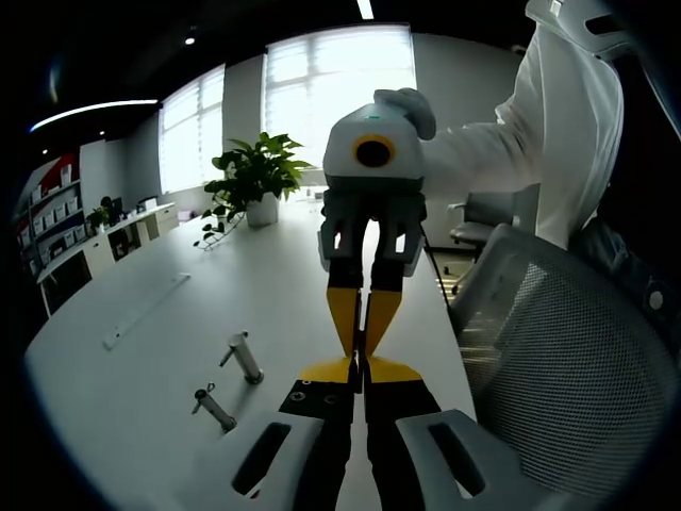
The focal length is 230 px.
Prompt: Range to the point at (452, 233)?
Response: 157.3 cm.

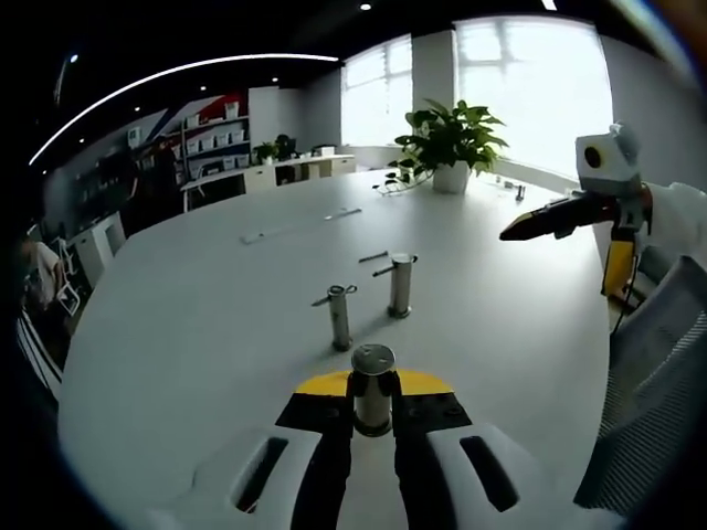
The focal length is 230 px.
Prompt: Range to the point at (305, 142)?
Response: 477.2 cm.

